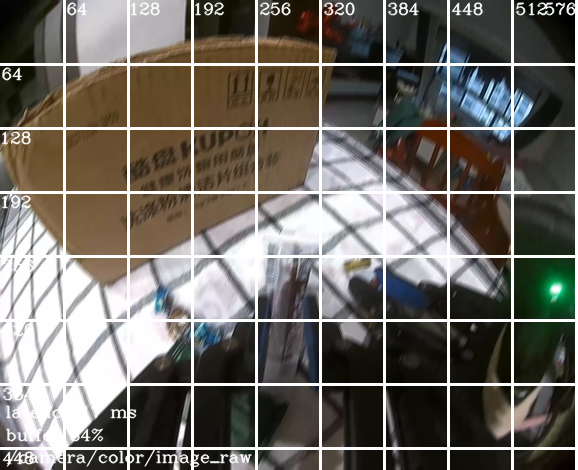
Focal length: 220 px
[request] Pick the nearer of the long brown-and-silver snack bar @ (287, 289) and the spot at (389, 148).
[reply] the long brown-and-silver snack bar @ (287, 289)
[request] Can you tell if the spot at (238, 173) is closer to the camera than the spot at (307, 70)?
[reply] no
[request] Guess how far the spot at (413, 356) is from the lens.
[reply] roughly 6.6 cm
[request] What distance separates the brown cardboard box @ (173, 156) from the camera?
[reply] roughly 11.5 cm
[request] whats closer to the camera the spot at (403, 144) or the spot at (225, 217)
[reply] the spot at (225, 217)
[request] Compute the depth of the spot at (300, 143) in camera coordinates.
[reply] roughly 18.4 cm
